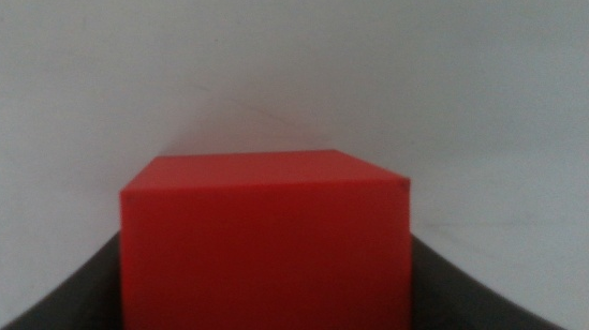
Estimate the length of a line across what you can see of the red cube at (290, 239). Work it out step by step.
Actual size ≈ 5.5 cm
Edge pixels: (120, 239), (410, 239)
Size in the image = 410 - 120 = 290 px
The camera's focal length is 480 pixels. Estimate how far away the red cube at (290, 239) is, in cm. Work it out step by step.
Distance = focal length · actual size / size in the image = 480 · 5.5 / 290 = 9.1 cm
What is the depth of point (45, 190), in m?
0.134
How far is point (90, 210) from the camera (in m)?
0.135
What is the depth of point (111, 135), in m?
0.134
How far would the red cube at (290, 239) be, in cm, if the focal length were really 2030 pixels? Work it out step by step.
Distance = focal length · actual size / size in the image = 2030 · 5.5 / 290 = 38.5 cm
